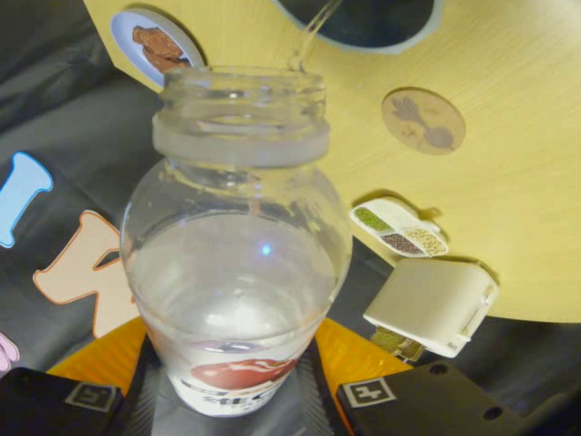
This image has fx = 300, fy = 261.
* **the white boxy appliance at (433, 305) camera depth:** 15.4 inches
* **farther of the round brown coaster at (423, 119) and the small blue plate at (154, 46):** The small blue plate
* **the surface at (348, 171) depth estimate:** 17.3 inches
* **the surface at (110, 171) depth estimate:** 24.4 inches
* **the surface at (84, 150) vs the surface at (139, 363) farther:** The surface at (84, 150)
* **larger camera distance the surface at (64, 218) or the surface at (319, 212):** The surface at (64, 218)
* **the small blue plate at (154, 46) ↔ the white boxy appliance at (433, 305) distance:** 23.4 inches
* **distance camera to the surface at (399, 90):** 9.4 inches
